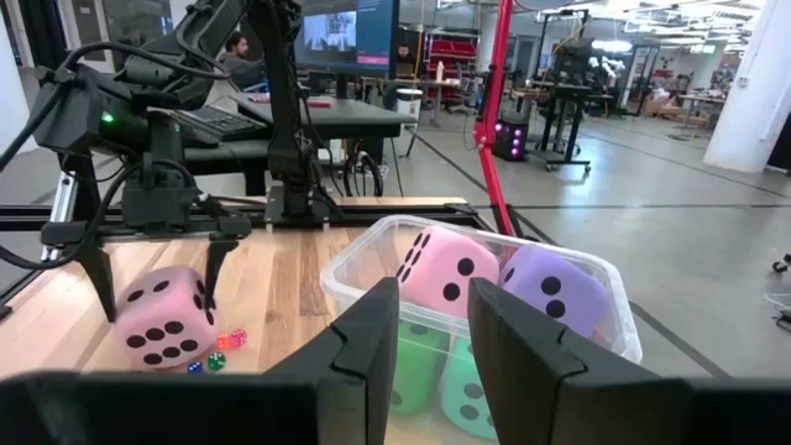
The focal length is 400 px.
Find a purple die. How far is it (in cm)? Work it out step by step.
Location: (541, 278)
Endpoints: (510, 259), (602, 314)
Span in the image = sqrt((602 - 510)**2 + (314 - 259)**2) = 107 px
Real span ~ 9.4 cm
Depth = focal length * real span / span in the image = 400 * 9.4 / 107 = 35.1 cm
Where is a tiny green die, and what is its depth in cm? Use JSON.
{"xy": [218, 357], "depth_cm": 43.7}
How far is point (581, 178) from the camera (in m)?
4.478
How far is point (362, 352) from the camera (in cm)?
6.5
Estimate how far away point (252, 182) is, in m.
1.062
